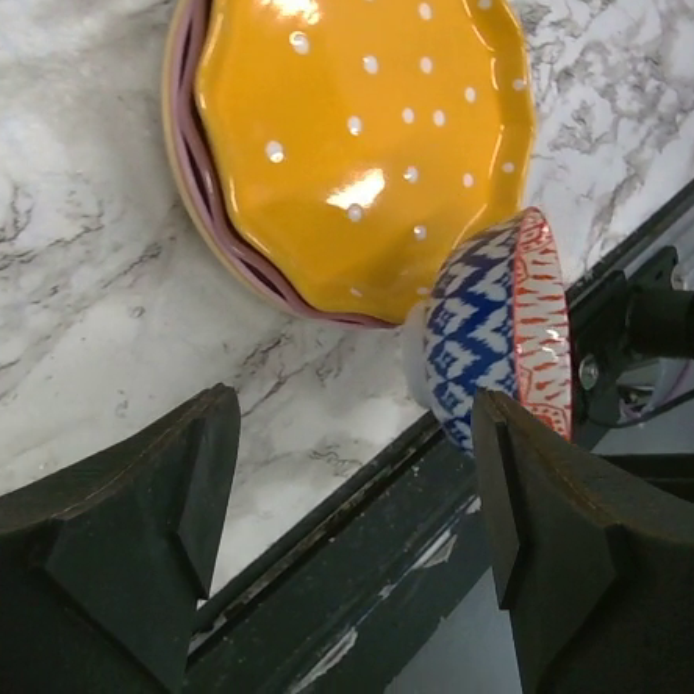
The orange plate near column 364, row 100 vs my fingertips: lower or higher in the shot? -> Higher
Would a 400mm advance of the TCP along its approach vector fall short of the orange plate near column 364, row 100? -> No
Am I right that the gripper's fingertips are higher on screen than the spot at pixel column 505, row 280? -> No
